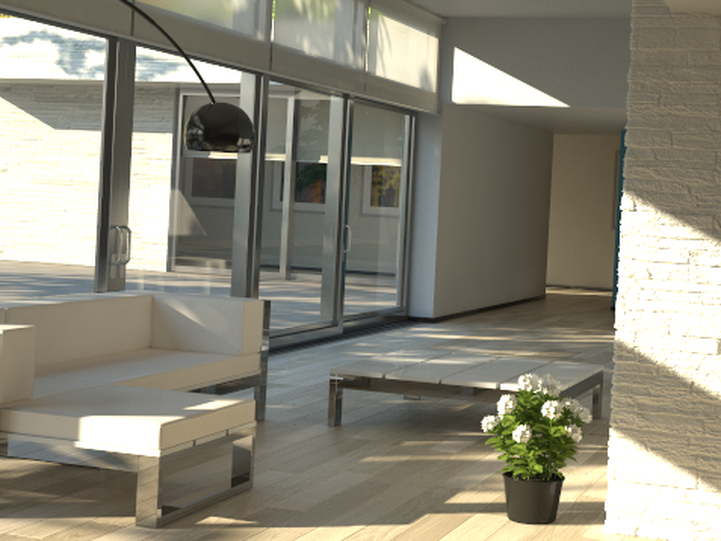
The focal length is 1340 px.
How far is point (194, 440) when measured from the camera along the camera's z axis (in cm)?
508

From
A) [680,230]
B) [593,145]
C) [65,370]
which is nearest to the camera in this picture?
[680,230]

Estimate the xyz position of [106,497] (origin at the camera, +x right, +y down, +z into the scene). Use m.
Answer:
(-0.98, 0.88, 5.30)

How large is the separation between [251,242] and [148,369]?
353 cm

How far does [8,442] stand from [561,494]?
2.25 m

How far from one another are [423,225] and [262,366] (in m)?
6.39

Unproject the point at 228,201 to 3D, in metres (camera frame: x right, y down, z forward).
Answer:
(-0.91, -0.48, 9.40)

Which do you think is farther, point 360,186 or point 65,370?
point 360,186

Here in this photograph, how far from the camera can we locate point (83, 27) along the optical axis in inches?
295

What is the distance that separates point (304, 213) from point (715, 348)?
6.28m

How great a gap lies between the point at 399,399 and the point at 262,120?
2596 millimetres

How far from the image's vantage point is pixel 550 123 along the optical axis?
1545cm

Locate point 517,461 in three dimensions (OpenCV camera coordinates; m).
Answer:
(0.60, 0.72, 5.07)

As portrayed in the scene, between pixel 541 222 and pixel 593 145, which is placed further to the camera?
pixel 593 145

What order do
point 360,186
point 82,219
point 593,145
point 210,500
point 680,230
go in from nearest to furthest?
point 680,230, point 210,500, point 82,219, point 360,186, point 593,145

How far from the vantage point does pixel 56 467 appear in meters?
5.82

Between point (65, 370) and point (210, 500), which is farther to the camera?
point (65, 370)

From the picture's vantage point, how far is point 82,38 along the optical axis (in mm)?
7612

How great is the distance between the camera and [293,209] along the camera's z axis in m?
10.6

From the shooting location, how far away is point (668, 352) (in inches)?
193

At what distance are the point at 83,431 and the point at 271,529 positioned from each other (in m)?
0.77

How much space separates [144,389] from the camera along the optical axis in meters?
5.66

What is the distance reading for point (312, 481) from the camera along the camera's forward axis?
5.74m
